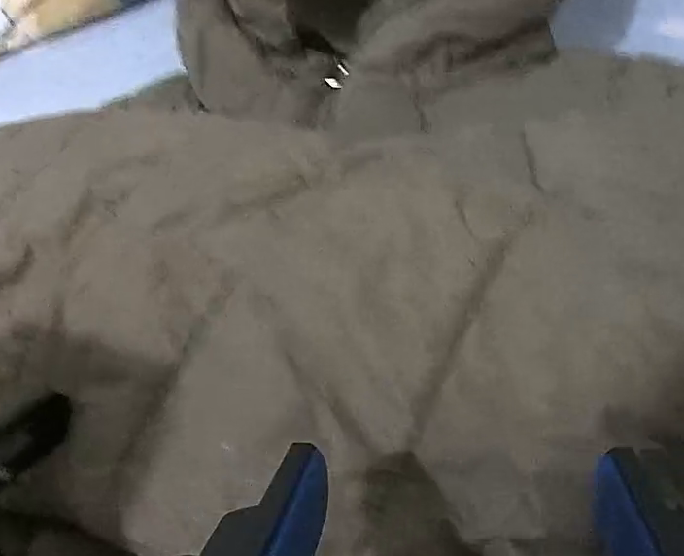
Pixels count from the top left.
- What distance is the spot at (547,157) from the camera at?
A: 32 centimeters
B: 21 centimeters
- B
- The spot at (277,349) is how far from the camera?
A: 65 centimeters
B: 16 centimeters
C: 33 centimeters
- B
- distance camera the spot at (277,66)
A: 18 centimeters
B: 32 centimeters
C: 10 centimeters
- B
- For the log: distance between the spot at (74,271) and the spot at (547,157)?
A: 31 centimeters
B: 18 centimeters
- B
